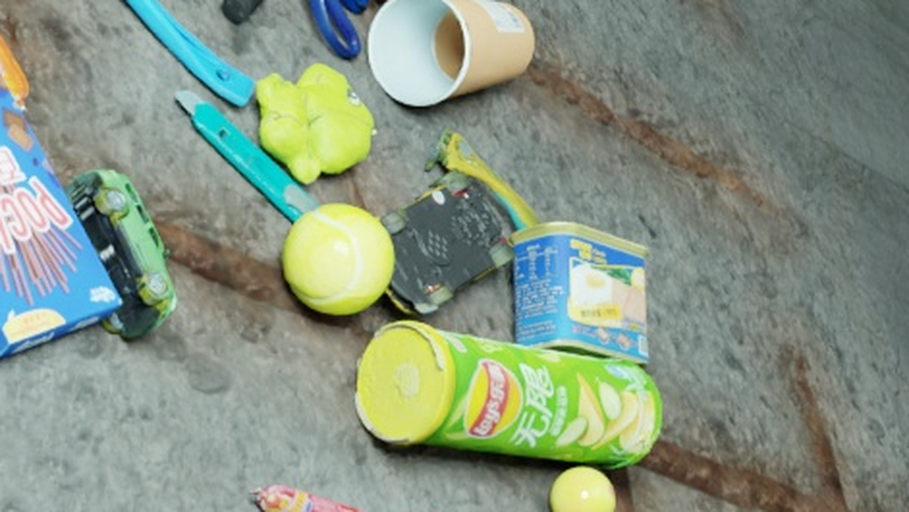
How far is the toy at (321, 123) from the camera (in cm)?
111.4
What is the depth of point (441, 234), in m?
1.107
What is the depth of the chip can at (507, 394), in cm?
108.5
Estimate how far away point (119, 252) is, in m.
0.915
